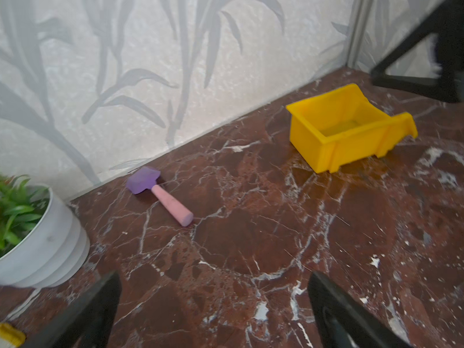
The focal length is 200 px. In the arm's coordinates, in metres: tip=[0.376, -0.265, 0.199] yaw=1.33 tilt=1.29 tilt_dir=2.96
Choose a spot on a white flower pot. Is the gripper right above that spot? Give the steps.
White flower pot: pixel (46, 259)
Where the gripper would land: (247, 345)
Error right in the image: about -0.259 m
Error up in the image: about 0.084 m
Image right, in the arm's axes = (cos(yaw), sin(yaw)) = (cos(1.33), sin(1.33)) = (0.238, 0.971)
Image up, in the arm's axes = (-sin(yaw), cos(yaw)) = (-0.971, 0.238)
Move = error right * image right + error up * image up = -0.259 * (0.238, 0.971) + 0.084 * (-0.971, 0.238) = (-0.143, -0.231) m
Target = tip + move = (0.376, -0.265) + (-0.143, -0.231) = (0.233, -0.496) m
Distance to move = sqrt((-0.143)^2 + (-0.231)^2) = 0.272 m
Lined up (within 0.02 m)? 0.272 >= 0.02, so no
